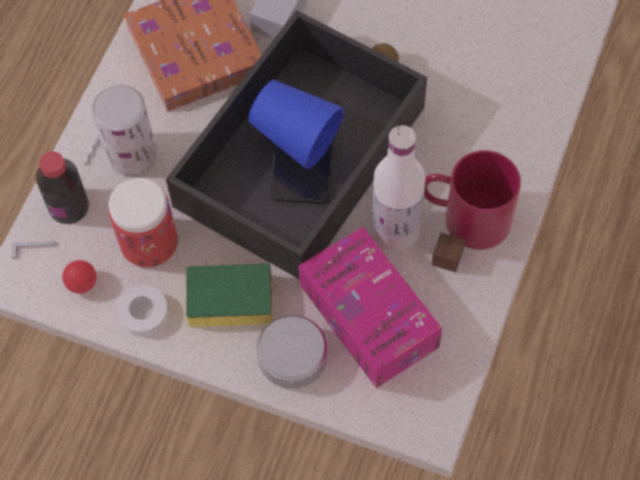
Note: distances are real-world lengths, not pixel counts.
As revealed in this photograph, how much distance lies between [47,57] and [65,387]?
2.537ft

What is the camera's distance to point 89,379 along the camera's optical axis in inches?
105.35

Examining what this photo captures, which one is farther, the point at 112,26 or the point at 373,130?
the point at 112,26

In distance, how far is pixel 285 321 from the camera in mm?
1660

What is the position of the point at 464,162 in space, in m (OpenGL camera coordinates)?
(0.177, 0.095, -1.687)

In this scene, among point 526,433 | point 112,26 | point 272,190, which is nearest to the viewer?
point 272,190

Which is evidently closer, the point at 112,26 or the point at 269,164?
the point at 269,164

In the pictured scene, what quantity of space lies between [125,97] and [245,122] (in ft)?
0.613

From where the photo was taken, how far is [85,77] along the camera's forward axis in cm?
298.7

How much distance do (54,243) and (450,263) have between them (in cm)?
50.1

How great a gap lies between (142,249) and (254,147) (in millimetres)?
224

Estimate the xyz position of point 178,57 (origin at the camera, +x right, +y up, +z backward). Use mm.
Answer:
(-189, 243, -1836)

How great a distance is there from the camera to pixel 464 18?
1.894 m

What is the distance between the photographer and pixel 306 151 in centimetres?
171.5

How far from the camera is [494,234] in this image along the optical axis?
1.703 metres

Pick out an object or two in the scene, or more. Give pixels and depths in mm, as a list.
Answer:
- bottle [398, 193]: 1608 mm
- can [124, 129]: 1687 mm

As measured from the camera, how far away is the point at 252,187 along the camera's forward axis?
1779mm

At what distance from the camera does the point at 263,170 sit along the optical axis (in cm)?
179.0
